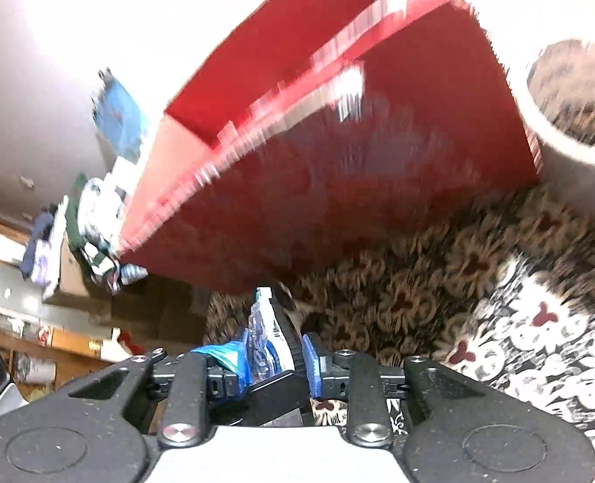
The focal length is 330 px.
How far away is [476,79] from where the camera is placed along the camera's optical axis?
0.336 feet

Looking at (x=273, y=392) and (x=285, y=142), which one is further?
(x=285, y=142)

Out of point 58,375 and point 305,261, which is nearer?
point 305,261

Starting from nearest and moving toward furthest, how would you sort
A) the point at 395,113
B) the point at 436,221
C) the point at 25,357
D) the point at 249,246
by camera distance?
the point at 395,113
the point at 436,221
the point at 249,246
the point at 25,357

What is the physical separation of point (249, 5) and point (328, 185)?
2.012 feet

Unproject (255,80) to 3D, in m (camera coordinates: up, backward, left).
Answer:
(0.162, -0.298, 0.041)

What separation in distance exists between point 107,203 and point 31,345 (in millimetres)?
2001

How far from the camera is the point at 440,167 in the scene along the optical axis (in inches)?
5.86

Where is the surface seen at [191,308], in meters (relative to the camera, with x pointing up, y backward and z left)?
(-0.261, -1.221, 0.416)

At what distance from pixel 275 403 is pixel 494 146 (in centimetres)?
14.7

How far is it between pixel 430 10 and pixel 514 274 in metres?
0.14

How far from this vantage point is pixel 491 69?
0.10 m

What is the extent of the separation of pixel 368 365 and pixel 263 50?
0.28 m

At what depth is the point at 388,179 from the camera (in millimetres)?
159

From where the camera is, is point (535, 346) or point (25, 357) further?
point (25, 357)

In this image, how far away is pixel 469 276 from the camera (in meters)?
0.17

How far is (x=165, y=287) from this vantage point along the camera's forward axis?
3.742ft

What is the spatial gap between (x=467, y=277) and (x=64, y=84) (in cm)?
106.6

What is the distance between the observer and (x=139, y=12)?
1.773ft

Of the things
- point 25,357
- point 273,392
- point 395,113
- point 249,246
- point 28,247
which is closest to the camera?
point 273,392

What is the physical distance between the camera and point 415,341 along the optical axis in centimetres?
17.8

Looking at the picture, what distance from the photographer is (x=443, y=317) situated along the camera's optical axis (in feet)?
0.56

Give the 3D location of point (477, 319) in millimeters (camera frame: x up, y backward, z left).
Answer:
(-41, -155, -98)
